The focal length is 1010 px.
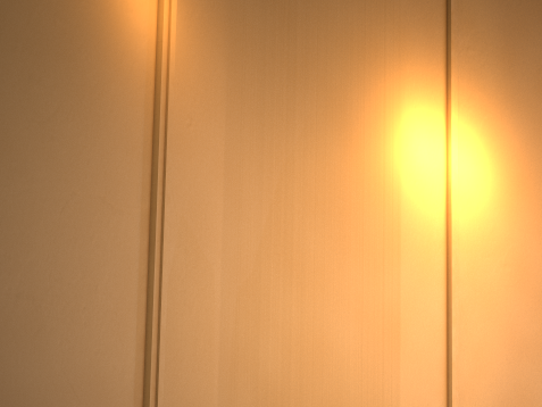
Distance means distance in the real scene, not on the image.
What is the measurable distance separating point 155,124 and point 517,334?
1.76 meters

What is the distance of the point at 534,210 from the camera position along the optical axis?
3.73m

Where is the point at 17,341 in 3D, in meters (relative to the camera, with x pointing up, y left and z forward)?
(-0.25, 0.45, 1.87)

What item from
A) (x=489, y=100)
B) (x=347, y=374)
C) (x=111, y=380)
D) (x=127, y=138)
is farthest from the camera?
(x=489, y=100)

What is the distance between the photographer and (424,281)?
3.30 meters

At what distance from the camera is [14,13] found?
1.95 metres

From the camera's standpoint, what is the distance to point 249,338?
2.63 m

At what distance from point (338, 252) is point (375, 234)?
0.21m

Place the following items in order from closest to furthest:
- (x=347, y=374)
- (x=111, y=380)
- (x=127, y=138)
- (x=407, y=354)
(x=111, y=380)
(x=127, y=138)
(x=347, y=374)
(x=407, y=354)

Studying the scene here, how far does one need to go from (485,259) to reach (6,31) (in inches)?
81.6

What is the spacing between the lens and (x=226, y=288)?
8.43ft

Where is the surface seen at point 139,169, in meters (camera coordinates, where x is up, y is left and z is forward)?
(0.07, 0.28, 2.32)

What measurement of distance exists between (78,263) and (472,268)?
1767mm

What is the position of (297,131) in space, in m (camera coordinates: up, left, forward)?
(0.20, -0.08, 2.94)

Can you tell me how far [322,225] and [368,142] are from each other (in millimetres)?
383

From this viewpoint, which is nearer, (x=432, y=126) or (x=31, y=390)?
(x=31, y=390)

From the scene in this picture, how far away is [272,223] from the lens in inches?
110

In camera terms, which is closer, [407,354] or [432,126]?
[407,354]

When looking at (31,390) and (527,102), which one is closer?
(31,390)

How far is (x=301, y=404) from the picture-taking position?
9.11ft

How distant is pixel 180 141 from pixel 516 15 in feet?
6.21

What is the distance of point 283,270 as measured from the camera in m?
2.80

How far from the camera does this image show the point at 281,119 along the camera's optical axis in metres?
2.89
